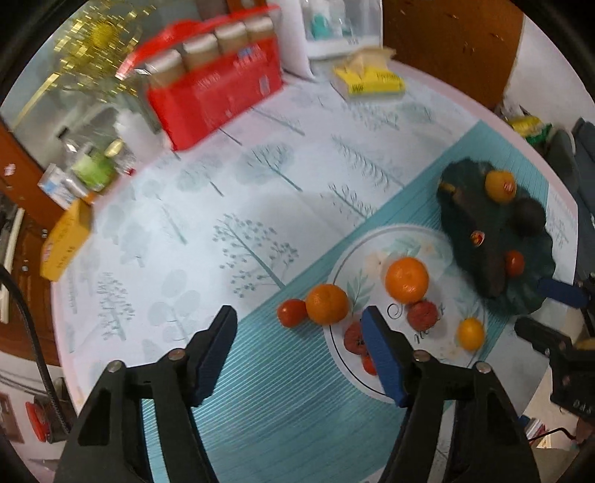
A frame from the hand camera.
Q1. From where the camera is, is the spot at (380, 326) the more distant one compared to the spot at (354, 121)? Return a boolean.
A1. False

Q2. Would you say the spot at (217, 221) sits under 70 cm away from the camera? Return a boolean.
A2. True

Q3. Farther one, the spot at (351, 176) or the spot at (310, 135)?
A3. The spot at (310, 135)

Q4. The spot at (383, 394) and the spot at (217, 221): distance?
A4. About 28.0 cm

